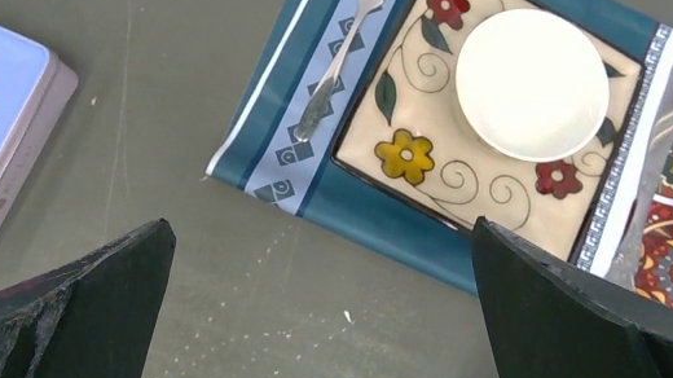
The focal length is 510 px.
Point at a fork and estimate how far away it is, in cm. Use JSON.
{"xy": [347, 40], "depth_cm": 43.7}
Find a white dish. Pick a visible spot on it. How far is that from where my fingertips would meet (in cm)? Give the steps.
Where the fingertips would meet: pixel (321, 230), depth: about 14.9 cm
White dish: pixel (531, 83), depth: about 37.8 cm
Ahead = object depth - fingertip depth = 37.8 - 14.9 = 22.9 cm
Right of the fingertips: about 15.2 cm
Down from the fingertips: about -7.8 cm
Total distance = sqrt(ahead^2 + right^2 + down^2) = sqrt(22.9^2 + 15.2^2 + (-7.8)^2) = 28.6 cm
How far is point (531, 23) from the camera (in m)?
0.380
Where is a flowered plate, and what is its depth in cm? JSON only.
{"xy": [418, 150], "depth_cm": 41.9}
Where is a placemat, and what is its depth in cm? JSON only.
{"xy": [287, 115], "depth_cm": 42.8}
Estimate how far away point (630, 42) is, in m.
0.461
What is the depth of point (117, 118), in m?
0.419
